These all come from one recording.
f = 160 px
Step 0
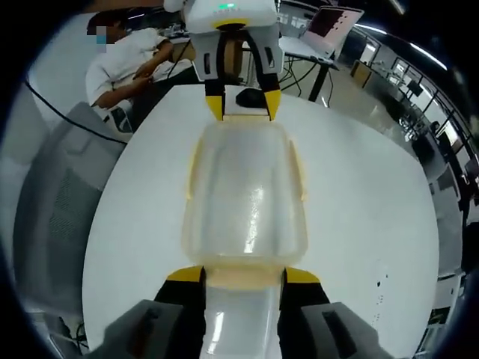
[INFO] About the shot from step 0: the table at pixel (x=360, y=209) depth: 25.2 centimeters
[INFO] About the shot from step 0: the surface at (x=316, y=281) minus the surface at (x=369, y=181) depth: -20.9 centimeters
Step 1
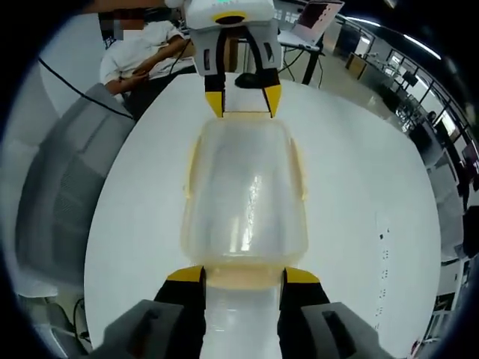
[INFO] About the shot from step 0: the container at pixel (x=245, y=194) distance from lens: 19.3 centimeters
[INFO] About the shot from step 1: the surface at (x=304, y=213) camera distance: 22.9 centimeters
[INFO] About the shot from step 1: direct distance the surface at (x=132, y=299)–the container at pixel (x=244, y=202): 24.0 centimeters
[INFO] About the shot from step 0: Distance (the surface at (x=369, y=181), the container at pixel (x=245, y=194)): 31.9 centimeters
